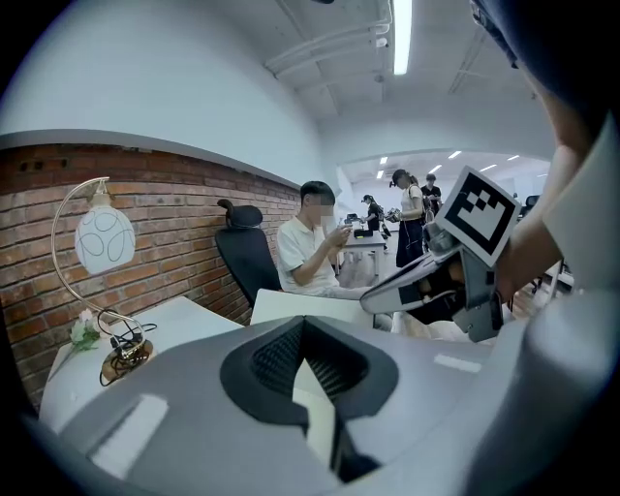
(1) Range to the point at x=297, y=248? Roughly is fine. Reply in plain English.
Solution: In camera coordinates, the point at x=297, y=248 has a depth of 30 in.
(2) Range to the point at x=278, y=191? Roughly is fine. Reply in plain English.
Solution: In camera coordinates, the point at x=278, y=191 has a depth of 55 in.
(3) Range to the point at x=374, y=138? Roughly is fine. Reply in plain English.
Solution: In camera coordinates, the point at x=374, y=138 has a depth of 88 in.
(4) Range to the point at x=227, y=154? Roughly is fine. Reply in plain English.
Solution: In camera coordinates, the point at x=227, y=154 has a depth of 27 in.
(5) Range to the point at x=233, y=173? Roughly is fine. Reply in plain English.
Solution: In camera coordinates, the point at x=233, y=173 has a depth of 35 in.
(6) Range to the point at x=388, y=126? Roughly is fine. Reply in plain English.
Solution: In camera coordinates, the point at x=388, y=126 has a depth of 81 in.
